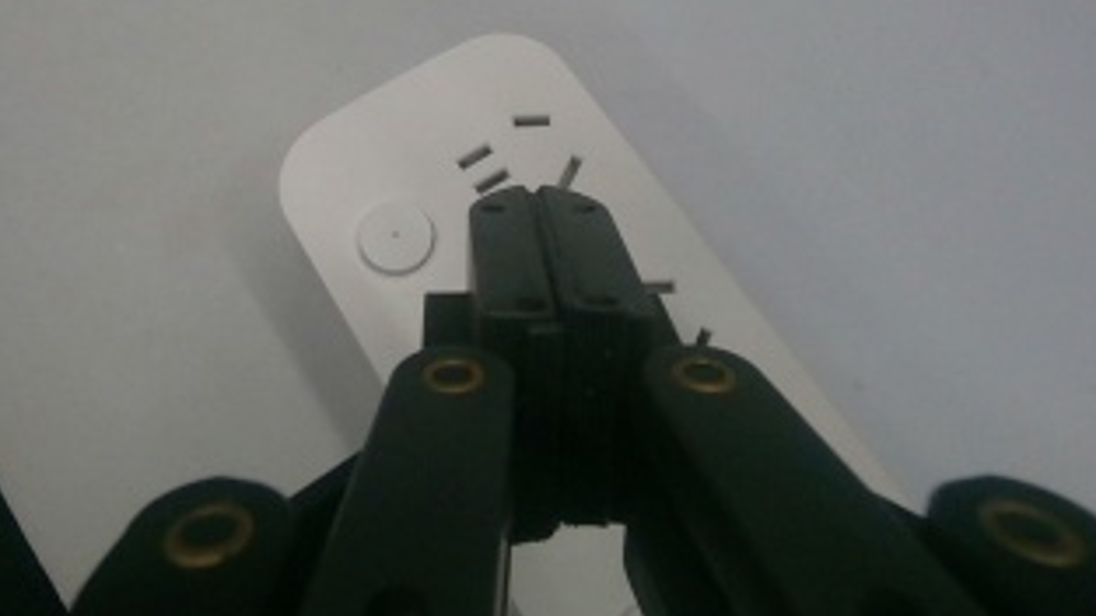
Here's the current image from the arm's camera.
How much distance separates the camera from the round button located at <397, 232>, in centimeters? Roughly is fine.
From where the picture was taken, the round button located at <397, 232> is about 15 cm away.
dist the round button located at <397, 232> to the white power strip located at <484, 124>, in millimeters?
From the round button located at <397, 232> to the white power strip located at <484, 124> it is 29 mm.
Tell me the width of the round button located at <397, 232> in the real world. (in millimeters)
The round button located at <397, 232> has a width of 14 mm.
